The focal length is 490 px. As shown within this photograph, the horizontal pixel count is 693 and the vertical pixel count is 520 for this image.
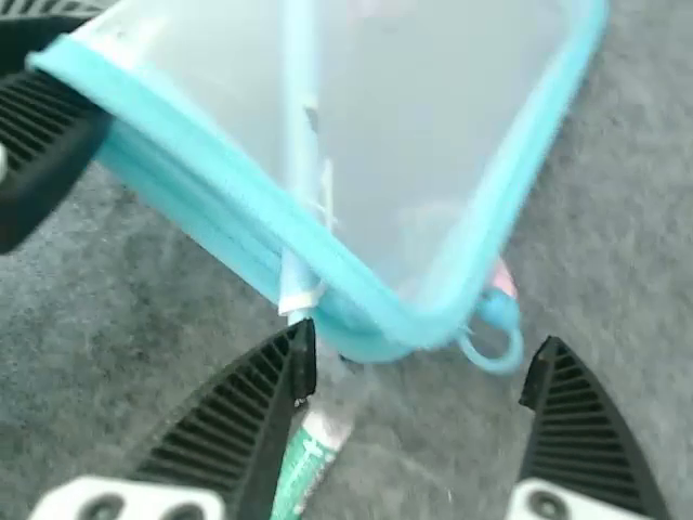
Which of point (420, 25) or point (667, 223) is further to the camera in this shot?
point (667, 223)

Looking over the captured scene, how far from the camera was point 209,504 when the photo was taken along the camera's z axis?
0.073 meters

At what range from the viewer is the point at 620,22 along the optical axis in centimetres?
23.8

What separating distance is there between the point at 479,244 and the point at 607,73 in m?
0.147

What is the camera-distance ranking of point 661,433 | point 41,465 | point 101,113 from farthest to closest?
point 661,433 > point 41,465 > point 101,113

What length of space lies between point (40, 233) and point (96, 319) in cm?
4.3

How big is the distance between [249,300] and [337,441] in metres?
0.071

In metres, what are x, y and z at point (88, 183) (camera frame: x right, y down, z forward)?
(-0.114, -0.032, 0.207)

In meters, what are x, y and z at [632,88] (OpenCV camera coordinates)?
(0.134, -0.084, 0.238)

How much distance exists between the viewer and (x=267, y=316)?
21.5 cm

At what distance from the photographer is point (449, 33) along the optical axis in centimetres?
21.6

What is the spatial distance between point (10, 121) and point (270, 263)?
0.242 ft

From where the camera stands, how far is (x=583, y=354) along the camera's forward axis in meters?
0.232

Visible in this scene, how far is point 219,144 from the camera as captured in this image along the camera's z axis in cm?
12.5

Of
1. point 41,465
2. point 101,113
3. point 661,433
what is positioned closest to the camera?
point 101,113

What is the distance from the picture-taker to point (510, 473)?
0.742 feet

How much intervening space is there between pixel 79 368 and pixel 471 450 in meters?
0.175

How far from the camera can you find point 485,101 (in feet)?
0.716

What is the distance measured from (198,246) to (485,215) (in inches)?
4.85

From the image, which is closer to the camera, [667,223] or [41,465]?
[41,465]

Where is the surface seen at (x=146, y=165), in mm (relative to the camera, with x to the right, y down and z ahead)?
(-59, -27, 138)

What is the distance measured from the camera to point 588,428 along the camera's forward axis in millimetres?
93

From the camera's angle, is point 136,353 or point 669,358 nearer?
point 136,353
